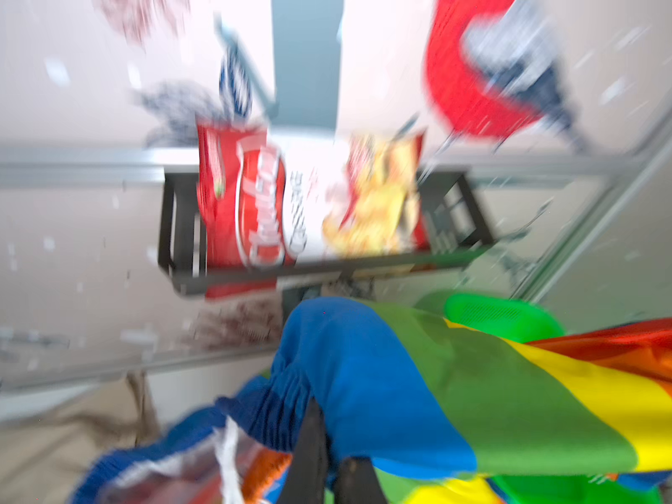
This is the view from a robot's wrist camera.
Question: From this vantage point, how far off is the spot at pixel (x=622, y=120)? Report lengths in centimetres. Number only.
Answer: 51

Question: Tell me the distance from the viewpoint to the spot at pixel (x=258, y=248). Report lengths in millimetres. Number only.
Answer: 310

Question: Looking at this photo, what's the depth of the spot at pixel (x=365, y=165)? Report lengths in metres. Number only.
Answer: 0.32

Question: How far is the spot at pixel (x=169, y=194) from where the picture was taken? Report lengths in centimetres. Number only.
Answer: 30

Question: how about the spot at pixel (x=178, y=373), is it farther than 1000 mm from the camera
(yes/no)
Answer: No

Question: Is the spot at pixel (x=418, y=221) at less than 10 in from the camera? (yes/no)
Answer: No

